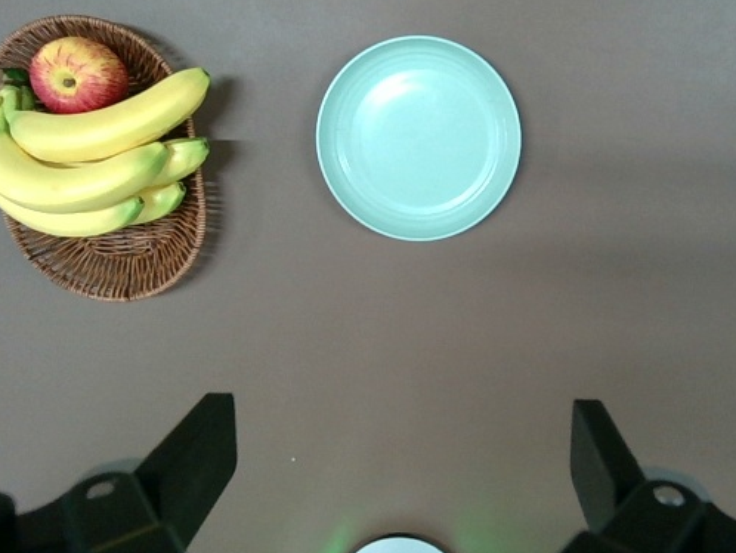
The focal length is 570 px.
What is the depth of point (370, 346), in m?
0.63
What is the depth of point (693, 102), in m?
0.57
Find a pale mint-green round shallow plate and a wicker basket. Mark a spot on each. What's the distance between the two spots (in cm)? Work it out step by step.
Pale mint-green round shallow plate: at (417, 119), depth ≈ 57.2 cm
Wicker basket: at (132, 263), depth ≈ 59.9 cm
Offset across the image ≈ 33.5 cm
Depth offset = 59.9 - 57.2 = 2.7 cm
Distance = √(offset across the image² + depth offset²) = √(33.5² + 2.7²) = 33.6 cm
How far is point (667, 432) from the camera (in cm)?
65.1
